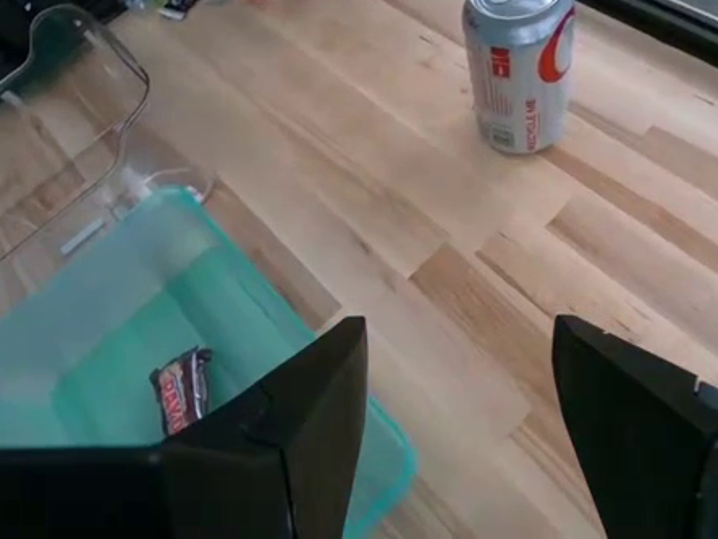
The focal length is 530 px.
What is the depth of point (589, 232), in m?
0.355
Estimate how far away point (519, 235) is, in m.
0.364
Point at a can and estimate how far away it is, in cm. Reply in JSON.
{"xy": [516, 12], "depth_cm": 28.6}
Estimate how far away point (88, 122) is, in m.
0.503
